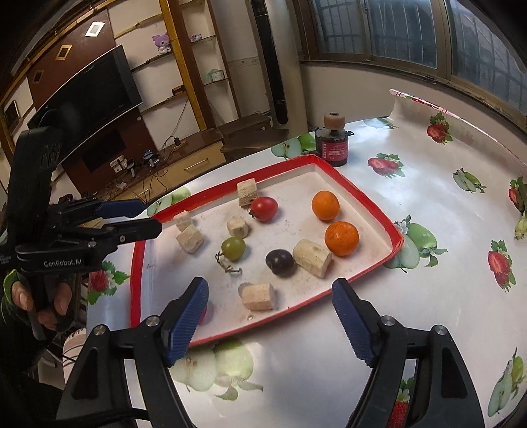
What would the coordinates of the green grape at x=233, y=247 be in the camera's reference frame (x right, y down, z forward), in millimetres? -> (-39, 23, 219)
